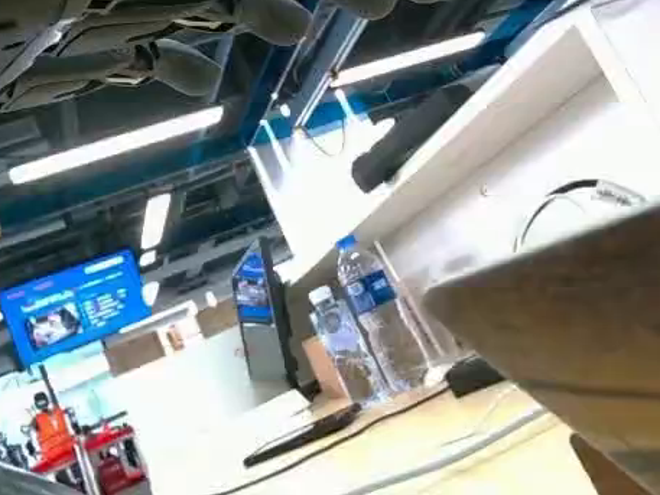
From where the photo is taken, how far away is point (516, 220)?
31.74 inches

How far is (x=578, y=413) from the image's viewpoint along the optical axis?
0.054 metres

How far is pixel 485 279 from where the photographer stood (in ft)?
0.152

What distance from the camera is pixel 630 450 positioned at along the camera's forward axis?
0.055m

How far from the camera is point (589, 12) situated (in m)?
0.427

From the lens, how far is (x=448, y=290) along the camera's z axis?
50mm
